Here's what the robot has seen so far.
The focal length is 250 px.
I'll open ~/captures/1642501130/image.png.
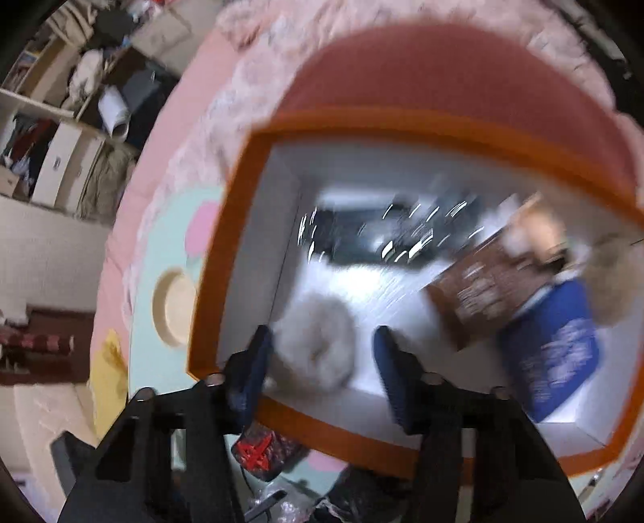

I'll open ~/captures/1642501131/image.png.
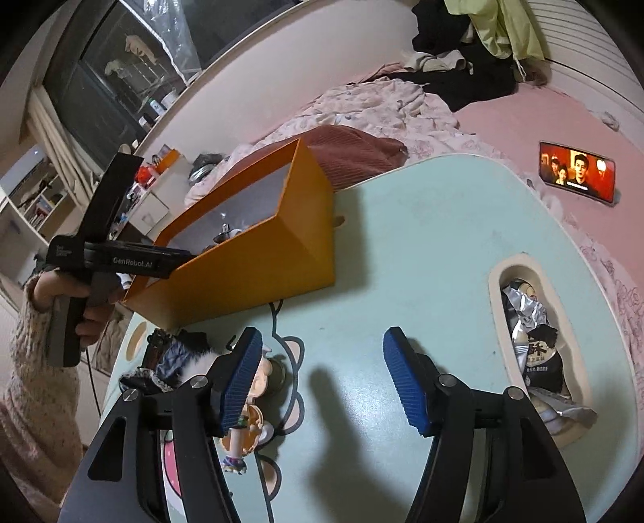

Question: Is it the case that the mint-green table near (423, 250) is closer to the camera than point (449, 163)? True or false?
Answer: true

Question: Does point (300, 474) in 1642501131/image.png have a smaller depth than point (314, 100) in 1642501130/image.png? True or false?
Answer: true

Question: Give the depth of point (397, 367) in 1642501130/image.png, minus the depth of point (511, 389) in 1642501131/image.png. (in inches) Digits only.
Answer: 1.1

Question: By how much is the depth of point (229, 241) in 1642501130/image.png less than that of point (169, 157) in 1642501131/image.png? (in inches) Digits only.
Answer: 42.7

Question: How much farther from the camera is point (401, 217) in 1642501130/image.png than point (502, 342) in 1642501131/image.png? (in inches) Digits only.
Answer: 1.3

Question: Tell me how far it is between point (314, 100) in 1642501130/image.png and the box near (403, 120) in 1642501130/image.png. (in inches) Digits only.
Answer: 3.3

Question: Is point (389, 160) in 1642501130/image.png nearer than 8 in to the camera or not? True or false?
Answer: true

